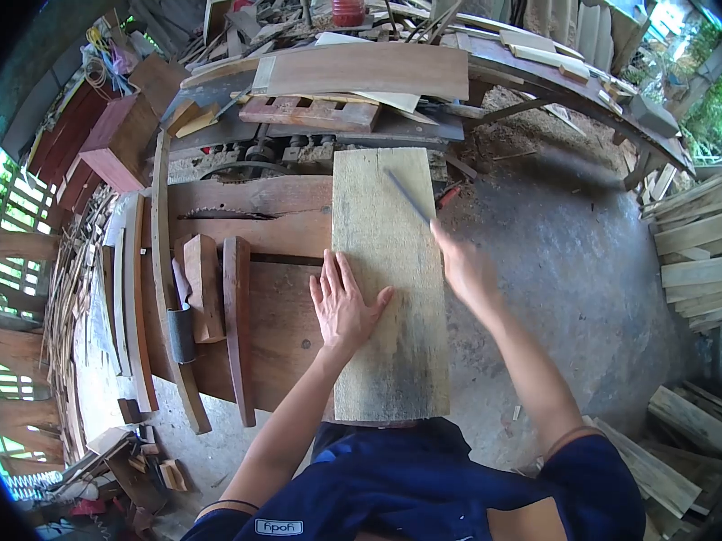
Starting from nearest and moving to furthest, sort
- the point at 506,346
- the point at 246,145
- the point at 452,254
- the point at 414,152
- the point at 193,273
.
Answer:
the point at 506,346 → the point at 452,254 → the point at 193,273 → the point at 414,152 → the point at 246,145

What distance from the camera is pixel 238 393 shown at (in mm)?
426

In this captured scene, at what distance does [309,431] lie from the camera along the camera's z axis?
0.32 meters

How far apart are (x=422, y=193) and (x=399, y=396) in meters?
0.36

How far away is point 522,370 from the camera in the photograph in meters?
0.31

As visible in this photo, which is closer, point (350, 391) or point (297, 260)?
point (350, 391)

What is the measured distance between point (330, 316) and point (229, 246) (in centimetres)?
23.2

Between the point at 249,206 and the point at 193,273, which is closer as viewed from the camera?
the point at 193,273

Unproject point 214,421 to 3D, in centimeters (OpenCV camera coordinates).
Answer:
(-83.2, 83.7, 122.2)

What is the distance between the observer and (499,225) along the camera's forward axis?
1.35 meters

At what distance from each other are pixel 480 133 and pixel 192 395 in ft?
5.92

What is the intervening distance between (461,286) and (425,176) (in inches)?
9.31

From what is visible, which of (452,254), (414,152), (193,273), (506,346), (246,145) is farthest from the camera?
(246,145)

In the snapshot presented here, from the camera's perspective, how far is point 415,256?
46.9 centimetres

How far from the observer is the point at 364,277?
46.7 centimetres

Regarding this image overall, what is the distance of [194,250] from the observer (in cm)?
47.1

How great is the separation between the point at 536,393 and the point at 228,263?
53.2cm

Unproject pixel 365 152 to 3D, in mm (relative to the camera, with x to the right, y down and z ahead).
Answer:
(7, -241, 532)

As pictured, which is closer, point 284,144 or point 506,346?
point 506,346

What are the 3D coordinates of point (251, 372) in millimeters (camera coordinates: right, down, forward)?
(-205, 188, 464)

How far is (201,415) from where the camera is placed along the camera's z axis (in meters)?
0.42

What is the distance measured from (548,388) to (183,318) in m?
0.58

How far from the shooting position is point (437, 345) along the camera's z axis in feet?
1.42
